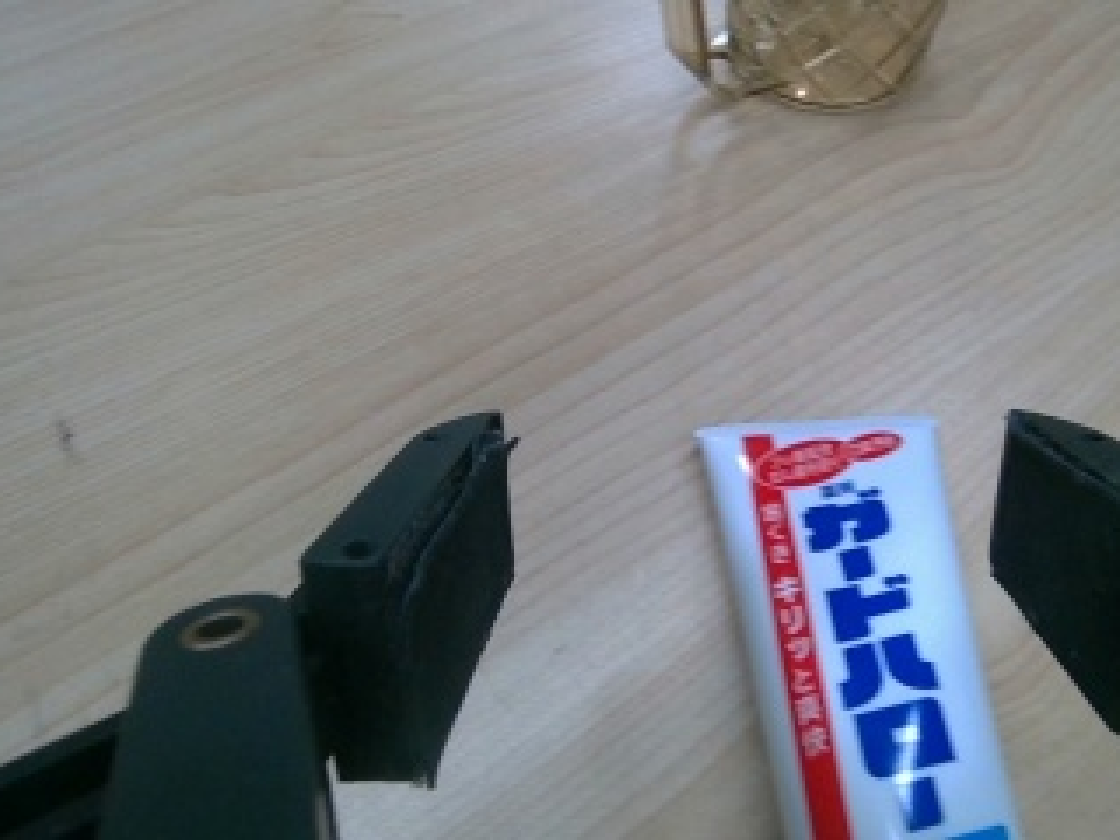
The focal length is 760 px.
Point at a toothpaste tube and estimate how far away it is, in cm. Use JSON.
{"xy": [827, 488], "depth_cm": 17.5}
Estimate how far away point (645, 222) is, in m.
0.233
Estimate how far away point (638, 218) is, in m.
0.233
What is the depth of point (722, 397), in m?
0.204
